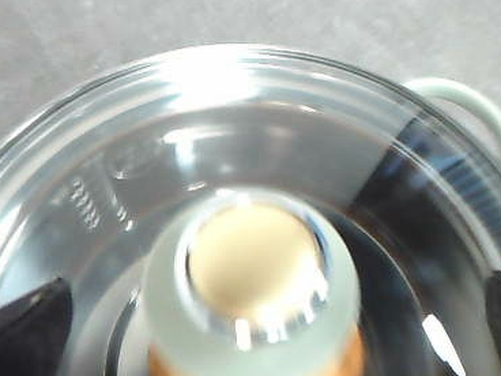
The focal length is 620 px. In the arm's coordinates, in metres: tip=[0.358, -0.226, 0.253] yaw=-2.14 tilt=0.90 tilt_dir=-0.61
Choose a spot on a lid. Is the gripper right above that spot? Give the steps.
Lid: pixel (76, 199)
Going straight down, the gripper lands at: (270, 358)
Gap right in the picture ≈ -0.086 m
Gap up in the picture ≈ 0.090 m
Picture right, in the arm's axes = (cos(yaw), sin(yaw)) = (cos(-2.14), sin(-2.14)) = (-0.539, -0.842)
Picture up, in the arm's axes = (-sin(yaw), cos(yaw)) = (0.842, -0.539)
Move = gap right · picture right + gap up · picture up = -0.086 · (-0.539, -0.842) + 0.090 · (0.842, -0.539) = (0.122, 0.024) m
Target = tip + move = (0.358, -0.226) + (0.122, 0.024) = (0.480, -0.202) m
Length of the move = √(0.122² + 0.024²) = 0.124 m
Lined up (within 0.02 m)? 0.124 ≥ 0.02, so no
